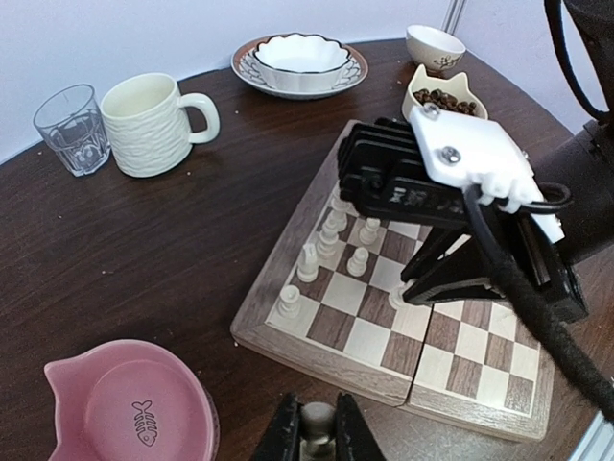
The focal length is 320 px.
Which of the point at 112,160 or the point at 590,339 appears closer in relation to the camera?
the point at 590,339

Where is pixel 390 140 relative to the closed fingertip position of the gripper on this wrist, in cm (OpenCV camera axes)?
(2.4, -8.6, 1.0)

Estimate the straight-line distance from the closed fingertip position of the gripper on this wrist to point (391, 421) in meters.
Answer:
0.172

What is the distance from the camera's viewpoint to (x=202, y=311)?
0.262m

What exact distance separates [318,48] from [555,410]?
0.578m

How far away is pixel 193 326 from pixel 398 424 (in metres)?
0.188

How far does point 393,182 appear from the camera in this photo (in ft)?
0.319

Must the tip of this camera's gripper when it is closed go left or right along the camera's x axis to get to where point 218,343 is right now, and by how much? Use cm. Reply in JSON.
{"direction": "left", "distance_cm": 8.1}

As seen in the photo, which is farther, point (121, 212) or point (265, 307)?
point (121, 212)

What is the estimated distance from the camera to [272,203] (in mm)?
330

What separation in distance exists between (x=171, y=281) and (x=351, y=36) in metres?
0.595

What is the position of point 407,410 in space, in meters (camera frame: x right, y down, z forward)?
(0.072, 0.134, 0.224)

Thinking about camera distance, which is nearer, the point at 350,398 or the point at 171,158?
the point at 350,398

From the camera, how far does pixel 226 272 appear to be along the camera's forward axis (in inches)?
11.16

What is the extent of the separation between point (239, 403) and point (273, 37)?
0.491 m

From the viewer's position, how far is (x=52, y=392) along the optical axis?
0.200 metres

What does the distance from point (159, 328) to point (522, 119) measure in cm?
65.2

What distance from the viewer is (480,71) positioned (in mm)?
583

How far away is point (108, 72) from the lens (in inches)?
14.98

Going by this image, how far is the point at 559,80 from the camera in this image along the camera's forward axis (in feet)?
1.712

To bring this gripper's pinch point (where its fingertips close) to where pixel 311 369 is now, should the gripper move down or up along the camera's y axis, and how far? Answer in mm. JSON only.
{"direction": "down", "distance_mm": 41}

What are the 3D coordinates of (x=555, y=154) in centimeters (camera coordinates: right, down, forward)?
(11.6, -4.1, 12.2)

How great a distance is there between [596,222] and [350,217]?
8.44 inches

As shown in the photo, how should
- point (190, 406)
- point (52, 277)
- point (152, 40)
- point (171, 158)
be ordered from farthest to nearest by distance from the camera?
point (152, 40) → point (171, 158) → point (52, 277) → point (190, 406)

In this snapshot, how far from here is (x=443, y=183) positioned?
9.8 cm

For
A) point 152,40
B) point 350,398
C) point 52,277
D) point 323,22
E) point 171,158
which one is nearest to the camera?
point 350,398

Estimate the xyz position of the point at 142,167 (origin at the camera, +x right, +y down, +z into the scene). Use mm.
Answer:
(-192, -80, 318)
